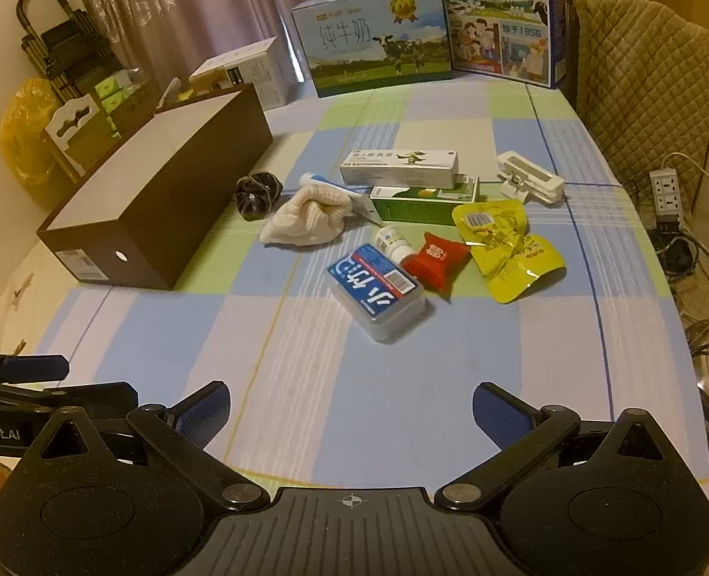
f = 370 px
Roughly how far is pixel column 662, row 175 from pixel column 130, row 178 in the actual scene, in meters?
1.080 m
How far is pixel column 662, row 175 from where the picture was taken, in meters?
0.597 m
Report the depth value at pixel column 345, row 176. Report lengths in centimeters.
39.6 cm
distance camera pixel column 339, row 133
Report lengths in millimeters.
547 mm
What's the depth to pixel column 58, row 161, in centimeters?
109.6 cm
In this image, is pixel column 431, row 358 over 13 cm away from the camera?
yes
